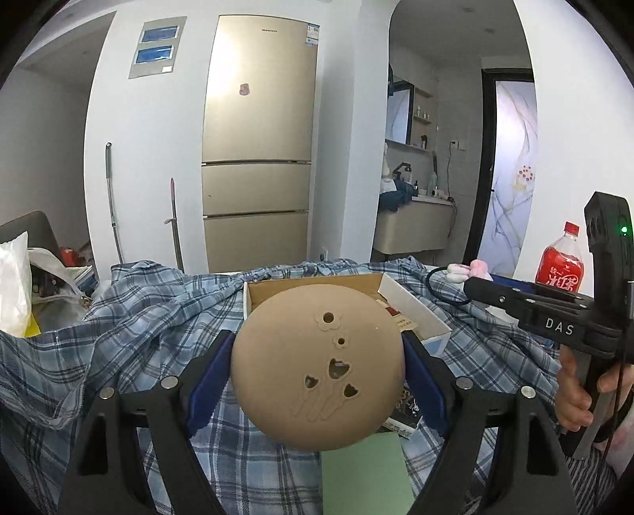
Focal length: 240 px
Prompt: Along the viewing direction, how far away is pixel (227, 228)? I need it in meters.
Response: 1.082 m

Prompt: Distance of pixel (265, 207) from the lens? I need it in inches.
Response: 44.0 in

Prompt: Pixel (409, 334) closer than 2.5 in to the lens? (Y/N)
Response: N

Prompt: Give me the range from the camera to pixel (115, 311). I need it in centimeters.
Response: 25.5 cm

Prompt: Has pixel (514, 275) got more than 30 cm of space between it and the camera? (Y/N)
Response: Y

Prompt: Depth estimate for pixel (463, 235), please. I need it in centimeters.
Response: 187.5 cm

